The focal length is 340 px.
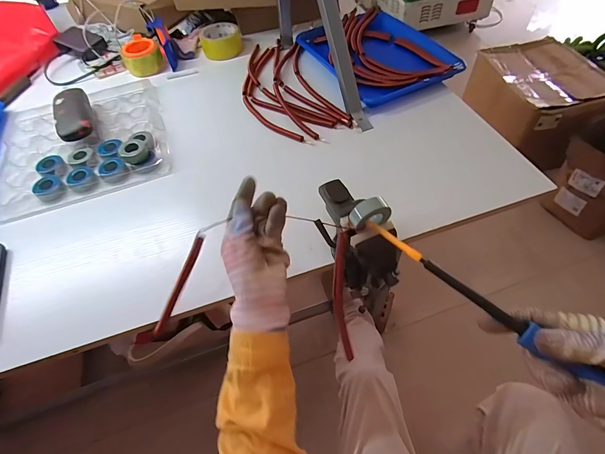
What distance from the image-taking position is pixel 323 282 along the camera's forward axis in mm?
982

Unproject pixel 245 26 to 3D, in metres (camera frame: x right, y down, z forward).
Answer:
(-0.147, -0.511, 0.866)

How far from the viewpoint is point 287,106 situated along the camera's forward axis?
2.180ft

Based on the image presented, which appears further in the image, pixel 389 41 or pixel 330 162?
pixel 389 41

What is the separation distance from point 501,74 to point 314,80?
3.423 ft

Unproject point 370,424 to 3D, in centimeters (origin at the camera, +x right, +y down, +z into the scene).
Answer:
(10.3, 30.0, 51.6)

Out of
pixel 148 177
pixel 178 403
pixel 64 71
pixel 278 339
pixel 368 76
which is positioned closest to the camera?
pixel 278 339

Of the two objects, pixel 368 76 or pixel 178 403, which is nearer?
pixel 368 76

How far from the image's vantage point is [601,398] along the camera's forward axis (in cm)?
26.0

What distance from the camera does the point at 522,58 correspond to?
54.58 inches

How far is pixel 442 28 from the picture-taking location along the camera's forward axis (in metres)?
2.143

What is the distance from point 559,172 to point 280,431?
1.357m

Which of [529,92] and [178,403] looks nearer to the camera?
[178,403]

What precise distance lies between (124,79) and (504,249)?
1491 millimetres

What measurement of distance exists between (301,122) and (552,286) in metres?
1.305

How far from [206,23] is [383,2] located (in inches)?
69.47

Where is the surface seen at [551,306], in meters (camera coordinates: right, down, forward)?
(0.991, 0.317, 1.346)

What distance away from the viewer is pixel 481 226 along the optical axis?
147.1 centimetres

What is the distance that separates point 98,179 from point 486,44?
97.17 inches

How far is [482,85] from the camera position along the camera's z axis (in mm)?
1412

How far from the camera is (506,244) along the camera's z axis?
1432 millimetres

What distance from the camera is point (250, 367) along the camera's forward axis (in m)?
0.331

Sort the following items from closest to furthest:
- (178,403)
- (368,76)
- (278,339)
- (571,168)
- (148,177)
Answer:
(278,339)
(148,177)
(368,76)
(178,403)
(571,168)
